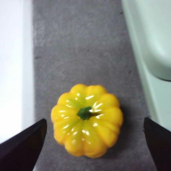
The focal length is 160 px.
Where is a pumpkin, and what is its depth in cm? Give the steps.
Position in the image: (87, 119)
Edges: (61, 95), (113, 144)
Size in the image = √((113 - 61)² + (144 - 95)²) = 71 px
Actual size ≈ 7.6 cm
Distance from the camera = focal length × actual size / size in the image = 160 × 7.6 / 71 = 17.1 cm
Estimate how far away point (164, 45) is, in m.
0.149
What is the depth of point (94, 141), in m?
0.152
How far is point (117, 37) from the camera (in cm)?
25.6
